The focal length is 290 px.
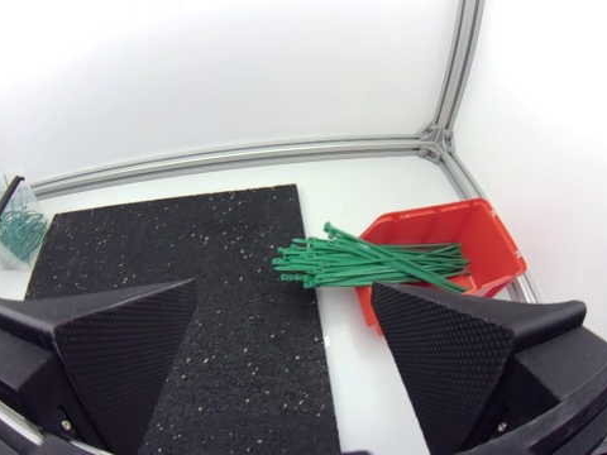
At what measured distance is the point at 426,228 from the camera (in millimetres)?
409

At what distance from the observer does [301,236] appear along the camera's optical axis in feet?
1.593

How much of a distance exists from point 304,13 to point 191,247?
0.465 metres

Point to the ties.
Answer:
(376, 263)

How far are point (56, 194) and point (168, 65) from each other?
49.0cm

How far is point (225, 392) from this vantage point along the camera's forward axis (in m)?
0.328

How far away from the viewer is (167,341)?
8.9 cm

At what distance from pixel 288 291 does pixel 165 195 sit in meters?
0.350

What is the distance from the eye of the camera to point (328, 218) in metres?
0.530

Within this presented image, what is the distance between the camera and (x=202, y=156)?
590 mm

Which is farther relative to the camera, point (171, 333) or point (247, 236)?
point (247, 236)

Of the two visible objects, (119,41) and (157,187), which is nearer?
(119,41)

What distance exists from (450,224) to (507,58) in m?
0.329

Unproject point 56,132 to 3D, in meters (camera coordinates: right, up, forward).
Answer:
(-0.593, 0.223, 0.471)

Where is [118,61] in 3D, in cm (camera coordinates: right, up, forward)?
(-35.5, 31.9, 40.0)

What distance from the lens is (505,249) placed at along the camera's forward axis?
350 millimetres

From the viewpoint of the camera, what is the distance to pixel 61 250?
44.8cm

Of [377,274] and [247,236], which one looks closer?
[377,274]
